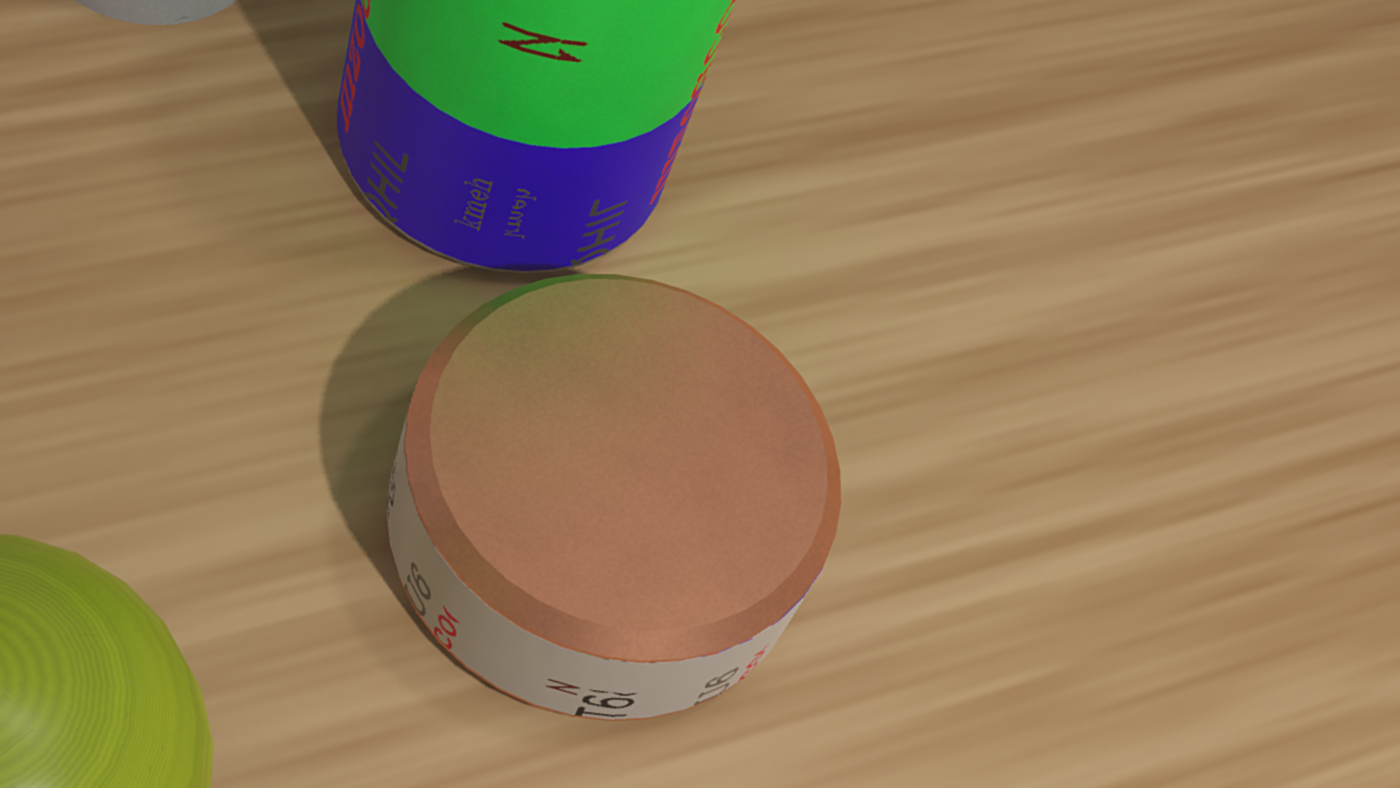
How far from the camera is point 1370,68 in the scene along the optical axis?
1.904 ft

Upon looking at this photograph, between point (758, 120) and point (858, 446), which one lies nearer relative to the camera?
point (858, 446)

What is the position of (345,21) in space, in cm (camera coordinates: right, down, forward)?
(-8.0, -8.4, 50.4)

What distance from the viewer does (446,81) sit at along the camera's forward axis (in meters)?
0.43

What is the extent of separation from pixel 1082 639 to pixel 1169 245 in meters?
0.11

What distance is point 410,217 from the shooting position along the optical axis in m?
0.47

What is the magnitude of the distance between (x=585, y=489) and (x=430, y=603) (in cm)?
3.7

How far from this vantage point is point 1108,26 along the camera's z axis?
0.56 metres

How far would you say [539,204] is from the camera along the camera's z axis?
454mm

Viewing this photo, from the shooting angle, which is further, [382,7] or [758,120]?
[758,120]

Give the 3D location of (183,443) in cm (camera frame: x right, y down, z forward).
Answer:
(-10.2, 1.0, 43.7)

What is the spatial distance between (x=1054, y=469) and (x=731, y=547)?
102mm

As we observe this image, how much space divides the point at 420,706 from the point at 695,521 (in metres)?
0.06

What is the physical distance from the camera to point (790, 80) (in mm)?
528

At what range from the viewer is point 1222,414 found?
0.51 metres

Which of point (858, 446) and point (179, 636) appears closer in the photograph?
point (179, 636)

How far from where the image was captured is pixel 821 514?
0.42 m

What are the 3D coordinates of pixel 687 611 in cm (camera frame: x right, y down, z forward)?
(-0.2, 4.0, 40.5)

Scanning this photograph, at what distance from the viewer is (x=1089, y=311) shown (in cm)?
51.3

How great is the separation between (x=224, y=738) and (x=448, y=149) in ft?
0.40

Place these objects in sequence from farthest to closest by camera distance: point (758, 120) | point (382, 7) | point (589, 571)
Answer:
1. point (758, 120)
2. point (382, 7)
3. point (589, 571)

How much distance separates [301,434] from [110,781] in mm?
124

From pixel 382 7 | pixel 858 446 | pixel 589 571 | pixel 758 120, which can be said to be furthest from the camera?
pixel 758 120
